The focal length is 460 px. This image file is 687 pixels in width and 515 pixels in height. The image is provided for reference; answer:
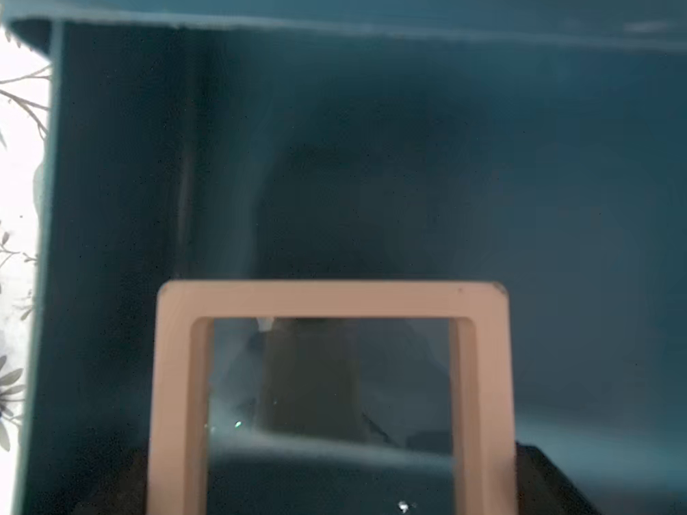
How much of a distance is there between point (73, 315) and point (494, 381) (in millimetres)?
77

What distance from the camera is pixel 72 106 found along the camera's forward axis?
0.259 ft

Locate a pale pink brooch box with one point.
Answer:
(333, 299)

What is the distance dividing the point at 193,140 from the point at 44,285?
66 millimetres

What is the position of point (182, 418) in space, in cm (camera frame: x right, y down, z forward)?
(-2.7, 2.5, 8.0)

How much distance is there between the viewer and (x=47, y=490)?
8.4cm

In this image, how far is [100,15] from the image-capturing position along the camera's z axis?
2.49 inches

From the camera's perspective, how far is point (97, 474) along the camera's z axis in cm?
10.3

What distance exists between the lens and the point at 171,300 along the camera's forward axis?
82 millimetres

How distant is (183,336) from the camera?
8.1 centimetres

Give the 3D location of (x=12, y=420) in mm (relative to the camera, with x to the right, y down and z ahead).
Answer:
(-154, 70, 216)

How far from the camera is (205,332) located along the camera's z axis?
87 millimetres

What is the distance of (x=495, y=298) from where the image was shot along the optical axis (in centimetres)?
8.3
